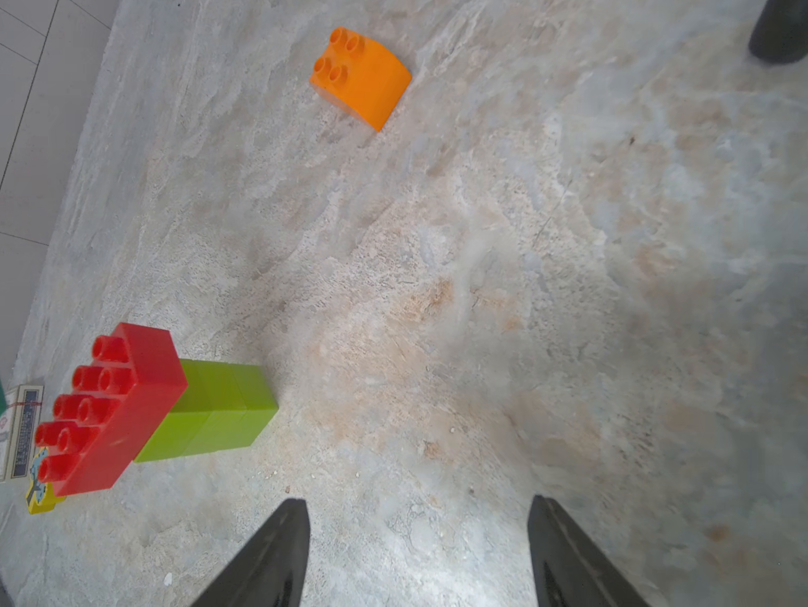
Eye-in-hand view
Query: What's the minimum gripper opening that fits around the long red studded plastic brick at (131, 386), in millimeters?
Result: 35 mm
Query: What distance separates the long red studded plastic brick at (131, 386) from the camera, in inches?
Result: 5.0 in
